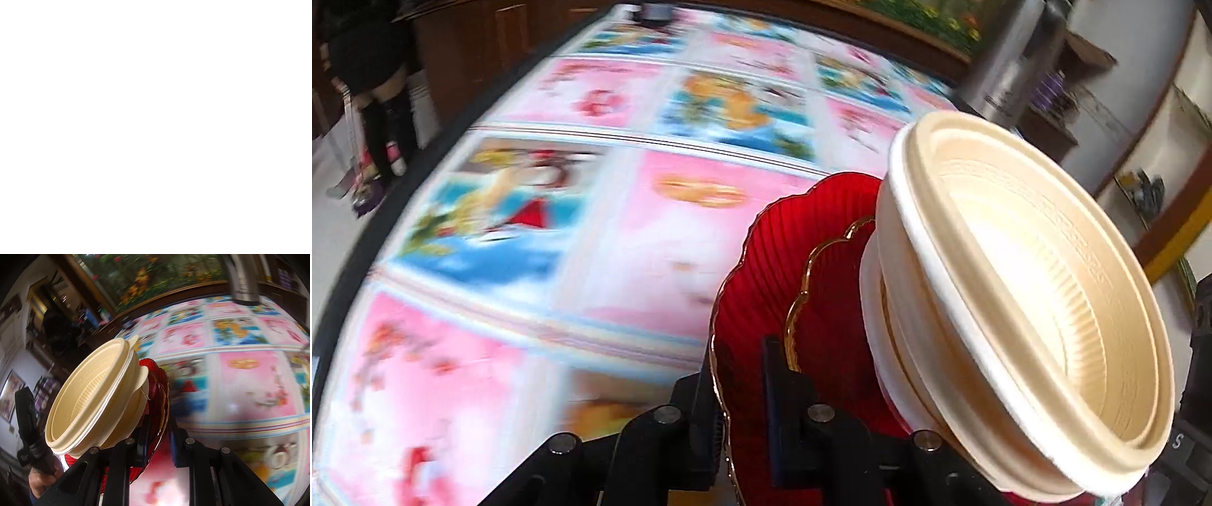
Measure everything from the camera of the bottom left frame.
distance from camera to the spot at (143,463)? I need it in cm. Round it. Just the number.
7
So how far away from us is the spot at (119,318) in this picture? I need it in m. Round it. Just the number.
1.27
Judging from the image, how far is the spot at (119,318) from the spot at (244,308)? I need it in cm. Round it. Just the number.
141
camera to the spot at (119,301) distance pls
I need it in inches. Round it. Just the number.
45
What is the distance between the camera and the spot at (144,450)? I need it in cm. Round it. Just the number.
7
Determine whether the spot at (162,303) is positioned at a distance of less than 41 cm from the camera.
No
